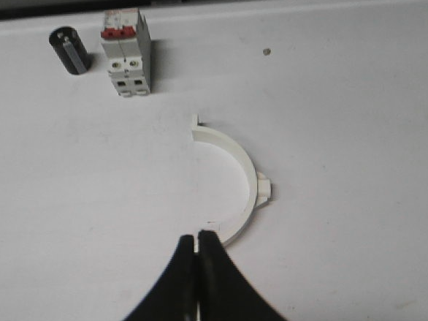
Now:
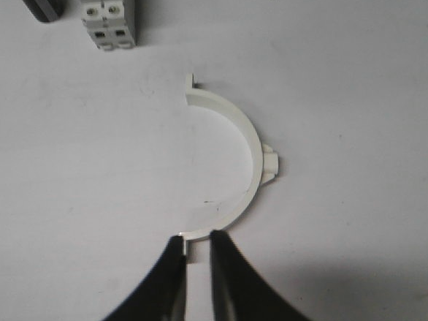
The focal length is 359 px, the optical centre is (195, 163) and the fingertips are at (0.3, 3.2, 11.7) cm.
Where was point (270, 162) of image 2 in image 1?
[263, 187]
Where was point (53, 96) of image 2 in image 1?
[79, 134]
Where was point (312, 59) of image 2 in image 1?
[299, 103]
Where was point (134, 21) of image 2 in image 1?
[149, 73]
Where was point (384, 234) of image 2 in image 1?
[365, 250]
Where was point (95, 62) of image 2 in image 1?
[116, 106]
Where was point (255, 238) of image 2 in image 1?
[252, 254]
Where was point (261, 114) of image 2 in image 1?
[256, 147]
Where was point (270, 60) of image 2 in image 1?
[264, 103]
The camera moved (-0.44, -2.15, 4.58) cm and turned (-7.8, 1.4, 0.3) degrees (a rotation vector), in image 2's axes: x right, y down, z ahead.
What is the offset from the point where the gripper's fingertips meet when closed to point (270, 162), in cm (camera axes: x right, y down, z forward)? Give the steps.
In image 1: (263, 187)
Lens distortion: small
With the camera's turn undone = (263, 187) rotated by (7.8, -1.4, -0.3) degrees = (254, 138)
Shift in y = 138 - 162 = -24 px
Pixels from centre = 138 - 163 = -25 px
Depth = (focal length · move down - pixels from centre · move ahead) / shift = (359 · (-2.15) - (-25) · 4.58) / (-24) = (-771.85 - (-114.5)) / (-24) = -657.35 / (-24) = 27.4 cm
Right of the camera = (x - centre x) · depth / focal length = (270 - 195) · 27.4 / 359 = 5.7 cm
Down from the camera = (y - centre y) · depth / focal length = (162 - 163) · 27.4 / 359 = -0.1 cm
Offset = (right, down, depth) - fingertips = (5.7, -0.1, 27.4) - (0.3, 3.2, 11.7) = (5.4, -3.3, 15.7) cm
Between the fingers? no
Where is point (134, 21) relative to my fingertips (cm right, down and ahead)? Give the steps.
In image 1: (149, 73)
Lens distortion: small
With the camera's turn undone = (149, 73) rotated by (7.8, -1.4, -0.3) degrees = (137, 19)
Shift in x = 137 - 134 = 3 px, too small to triangulate
Estimated depth ≈ 32.3 cm
Right of the camera ≈ -5.5 cm
Down from the camera ≈ -12.6 cm
Offset = (right, down, depth) - fingertips = (-5.5, -12.6, 32.3) - (0.3, 3.2, 11.7) = (-5.8, -15.8, 20.6) cm
Between the fingers? no
